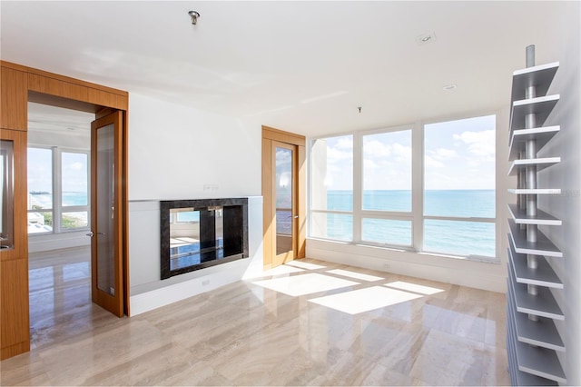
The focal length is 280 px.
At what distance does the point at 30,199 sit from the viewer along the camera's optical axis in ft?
22.0

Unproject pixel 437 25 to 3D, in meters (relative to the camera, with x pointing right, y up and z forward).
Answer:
(1.04, 1.18, 1.99)

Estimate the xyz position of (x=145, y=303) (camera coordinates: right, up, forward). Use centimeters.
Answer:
(-175, -134, 341)

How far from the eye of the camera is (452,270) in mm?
4344

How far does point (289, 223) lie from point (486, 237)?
3322mm

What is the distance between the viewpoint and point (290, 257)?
5.74 m

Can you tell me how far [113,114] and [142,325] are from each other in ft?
7.97

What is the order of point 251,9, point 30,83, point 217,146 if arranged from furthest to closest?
point 217,146 → point 30,83 → point 251,9

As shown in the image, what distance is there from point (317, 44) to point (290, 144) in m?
3.51

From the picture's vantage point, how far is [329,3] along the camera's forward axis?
175 cm

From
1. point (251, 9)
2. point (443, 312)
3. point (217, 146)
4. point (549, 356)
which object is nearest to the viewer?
point (549, 356)

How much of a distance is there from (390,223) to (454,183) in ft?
4.00

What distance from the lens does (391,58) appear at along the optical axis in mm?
2479

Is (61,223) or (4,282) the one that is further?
(61,223)

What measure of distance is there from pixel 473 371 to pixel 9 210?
423 cm

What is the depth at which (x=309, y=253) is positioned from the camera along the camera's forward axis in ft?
19.8

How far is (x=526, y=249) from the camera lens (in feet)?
4.22

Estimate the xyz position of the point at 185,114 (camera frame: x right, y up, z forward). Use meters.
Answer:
(-1.44, 1.09, 3.88)

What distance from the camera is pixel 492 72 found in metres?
2.77

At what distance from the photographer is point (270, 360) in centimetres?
242

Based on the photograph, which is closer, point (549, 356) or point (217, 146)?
point (549, 356)

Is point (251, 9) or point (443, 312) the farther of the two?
point (443, 312)

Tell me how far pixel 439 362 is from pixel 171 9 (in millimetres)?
3345
